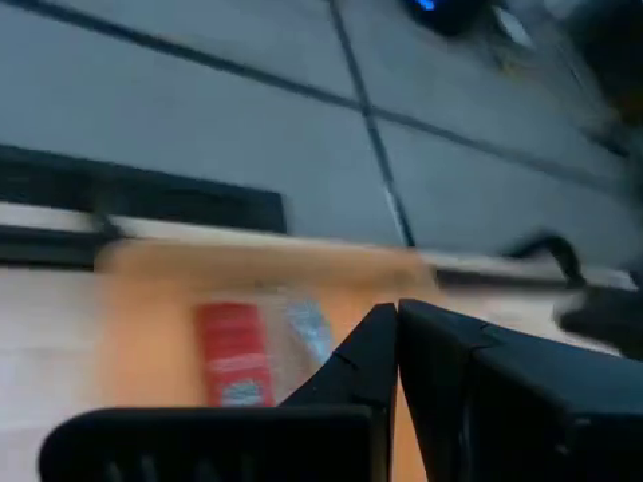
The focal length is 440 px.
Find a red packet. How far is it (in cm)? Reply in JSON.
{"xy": [231, 330], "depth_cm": 30.4}
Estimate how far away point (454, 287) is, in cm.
50.9
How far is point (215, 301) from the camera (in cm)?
31.1
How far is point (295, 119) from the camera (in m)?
1.752
